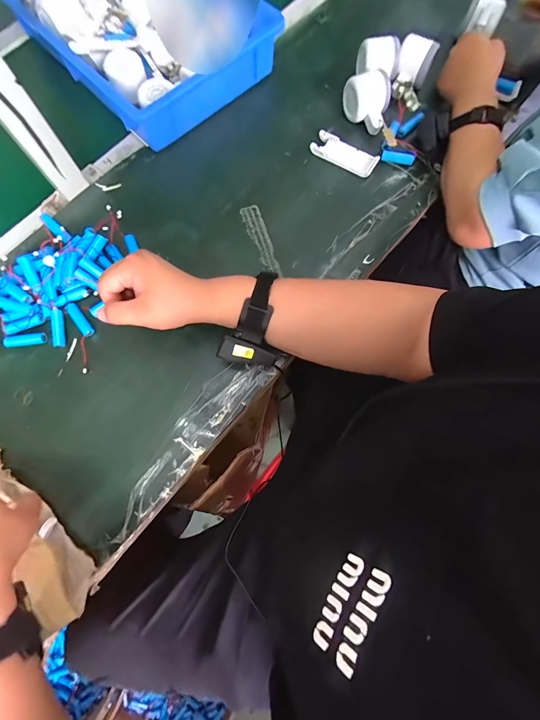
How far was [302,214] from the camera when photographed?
0.508 meters

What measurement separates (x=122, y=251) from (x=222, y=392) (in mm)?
257

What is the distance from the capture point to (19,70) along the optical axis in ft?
1.927

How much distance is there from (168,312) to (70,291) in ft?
0.606

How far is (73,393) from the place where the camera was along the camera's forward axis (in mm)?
419

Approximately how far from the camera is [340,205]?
49.9cm

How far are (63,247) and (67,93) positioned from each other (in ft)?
1.294

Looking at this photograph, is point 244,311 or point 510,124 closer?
point 244,311

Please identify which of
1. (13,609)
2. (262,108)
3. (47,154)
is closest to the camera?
(13,609)

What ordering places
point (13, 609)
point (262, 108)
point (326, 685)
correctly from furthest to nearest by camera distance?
1. point (262, 108)
2. point (13, 609)
3. point (326, 685)

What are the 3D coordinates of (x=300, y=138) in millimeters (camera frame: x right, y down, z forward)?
(49, -358, 514)

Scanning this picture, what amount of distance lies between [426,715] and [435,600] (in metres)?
0.052

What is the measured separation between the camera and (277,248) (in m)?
0.530

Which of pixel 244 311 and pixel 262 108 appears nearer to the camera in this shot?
pixel 244 311

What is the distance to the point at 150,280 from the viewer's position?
342 millimetres

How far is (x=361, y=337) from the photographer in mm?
383

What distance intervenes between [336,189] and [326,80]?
0.710ft

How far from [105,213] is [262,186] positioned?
240mm

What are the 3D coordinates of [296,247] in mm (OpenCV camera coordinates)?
(42, -187, 528)

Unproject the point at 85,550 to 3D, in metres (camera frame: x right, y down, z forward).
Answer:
(-0.216, 0.222, 0.372)

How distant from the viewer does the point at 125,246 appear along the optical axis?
18.20 inches

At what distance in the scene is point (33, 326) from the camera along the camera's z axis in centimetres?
42.7

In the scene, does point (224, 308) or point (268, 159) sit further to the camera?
point (268, 159)
